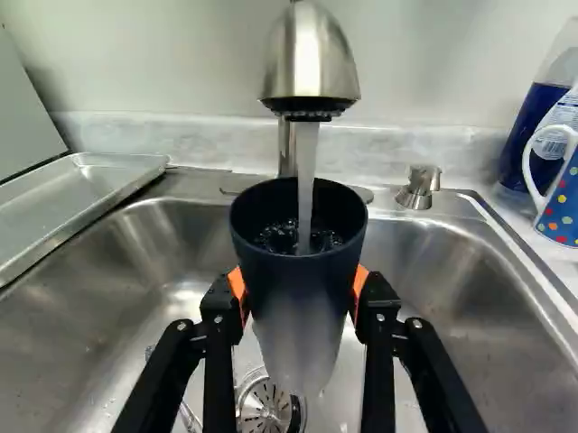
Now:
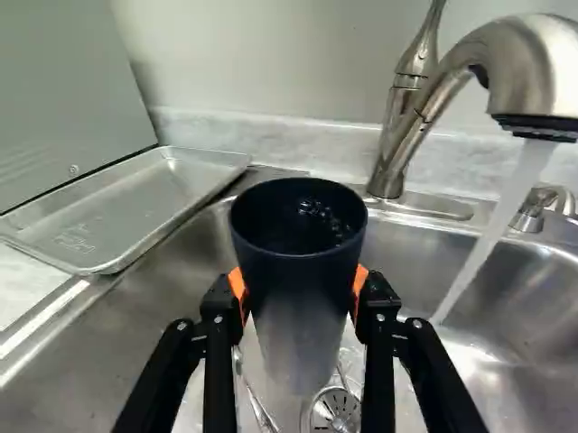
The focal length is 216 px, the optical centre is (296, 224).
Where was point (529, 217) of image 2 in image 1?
[419, 196]
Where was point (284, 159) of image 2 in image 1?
[205, 158]
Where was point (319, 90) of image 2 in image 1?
[228, 88]
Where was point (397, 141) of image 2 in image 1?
[286, 134]
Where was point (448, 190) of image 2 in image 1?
[358, 178]
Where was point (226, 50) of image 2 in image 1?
[127, 50]
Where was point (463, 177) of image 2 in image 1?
[369, 164]
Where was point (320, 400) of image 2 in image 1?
[251, 392]
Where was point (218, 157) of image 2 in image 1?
[134, 161]
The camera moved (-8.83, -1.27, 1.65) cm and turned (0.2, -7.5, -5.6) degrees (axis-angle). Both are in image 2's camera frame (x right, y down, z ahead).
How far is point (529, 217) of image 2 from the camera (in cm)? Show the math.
Same point in image 1: (419, 196)
Lens distortion: too large to triangulate
Depth ~ 28.6 cm
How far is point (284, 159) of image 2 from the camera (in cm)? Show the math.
Same point in image 1: (205, 158)
Lens distortion: small
With the camera's turn undone = (205, 158) rotated by (-0.2, 7.5, 5.6) degrees = (243, 155)
Disparity in x = 243 - 284 = -41 px
Pixels from centre = 243 - 296 = -53 px
Depth = (focal length * move right - pixels from centre * move ahead) / disparity = (216 * (-8.83) - (-53) * 1.65) / (-41) = (-1907.28 - (-87.45)) / (-41) = -1819.83 / (-41) = 44.4 cm
